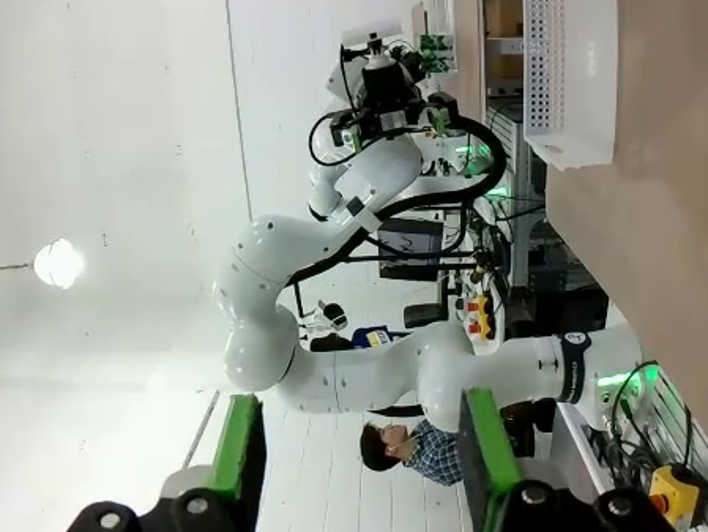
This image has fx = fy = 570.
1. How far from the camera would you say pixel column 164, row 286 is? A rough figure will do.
4.7 metres.
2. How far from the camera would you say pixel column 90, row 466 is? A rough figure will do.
2.7 metres.
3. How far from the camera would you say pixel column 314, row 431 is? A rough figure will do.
2.9 metres.
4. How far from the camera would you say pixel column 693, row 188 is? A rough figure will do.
0.5 metres.
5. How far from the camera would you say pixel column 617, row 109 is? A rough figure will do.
0.7 metres.
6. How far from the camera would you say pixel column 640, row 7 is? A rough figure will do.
0.5 metres.
